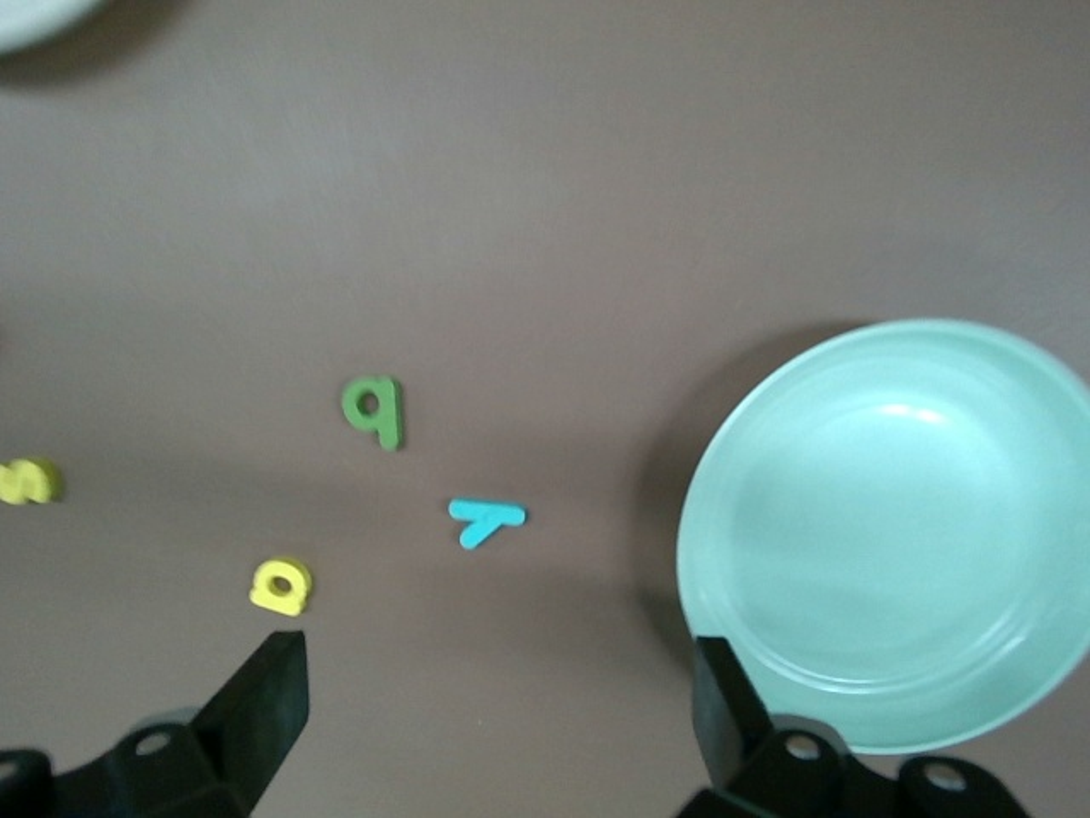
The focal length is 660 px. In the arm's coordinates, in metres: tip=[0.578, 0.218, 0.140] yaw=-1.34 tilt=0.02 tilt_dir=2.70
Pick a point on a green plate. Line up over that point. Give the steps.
Green plate: at (883, 537)
Where the gripper would land: (526, 498)
Gap right in the picture ≈ 0.167 m
Gap up in the picture ≈ -0.020 m
Picture right, in the arm's axes = (cos(yaw), sin(yaw)) = (cos(-1.34), sin(-1.34)) = (0.229, -0.973)
Picture up, in the arm's axes = (-sin(yaw), cos(yaw)) = (0.973, 0.229)
Move = gap right · picture right + gap up · picture up = 0.167 · (0.229, -0.973) + (-0.020) · (0.973, 0.229) = (0.019, -0.167) m
Target = tip + move = (0.578, 0.218) + (0.019, -0.167) = (0.597, 0.051) m
Length of the move = √(0.019² + (-0.167)²) = 0.168 m
Lined up already (within 0.02 m)? 0.168 ≥ 0.02, so no
